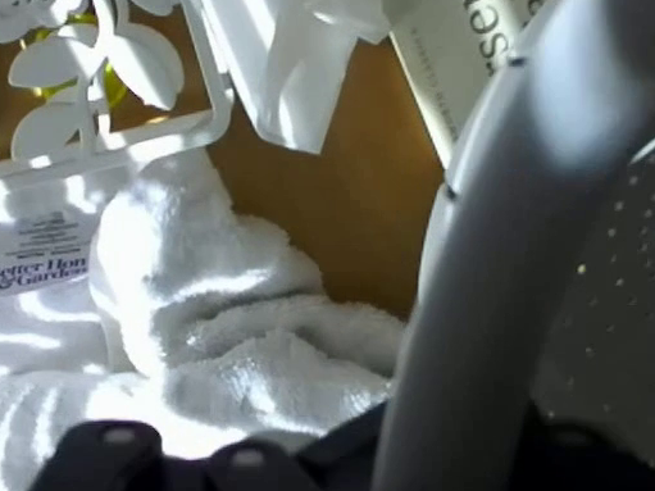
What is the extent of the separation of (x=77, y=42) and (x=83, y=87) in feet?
0.046

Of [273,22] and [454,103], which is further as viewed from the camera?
[454,103]

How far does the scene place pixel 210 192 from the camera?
0.303m

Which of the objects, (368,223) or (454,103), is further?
(368,223)

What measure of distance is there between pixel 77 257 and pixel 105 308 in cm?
2.0

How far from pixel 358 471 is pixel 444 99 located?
184mm

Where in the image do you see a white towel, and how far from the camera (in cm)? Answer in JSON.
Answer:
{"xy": [227, 333], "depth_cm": 30.5}

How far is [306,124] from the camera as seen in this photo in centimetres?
28.6

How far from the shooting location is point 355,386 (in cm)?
31.6

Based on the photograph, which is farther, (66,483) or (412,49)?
(412,49)

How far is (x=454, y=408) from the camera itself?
110 mm

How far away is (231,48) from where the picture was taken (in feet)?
0.890

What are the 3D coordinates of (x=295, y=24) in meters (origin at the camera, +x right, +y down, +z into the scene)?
(-0.009, -0.061, 0.265)

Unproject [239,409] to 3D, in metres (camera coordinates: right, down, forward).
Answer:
(-0.028, 0.051, 0.290)

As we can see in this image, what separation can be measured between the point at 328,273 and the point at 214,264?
4.3 centimetres

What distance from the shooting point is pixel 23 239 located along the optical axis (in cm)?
31.1

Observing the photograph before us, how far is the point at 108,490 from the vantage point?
0.111 meters

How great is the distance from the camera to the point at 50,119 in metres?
0.291
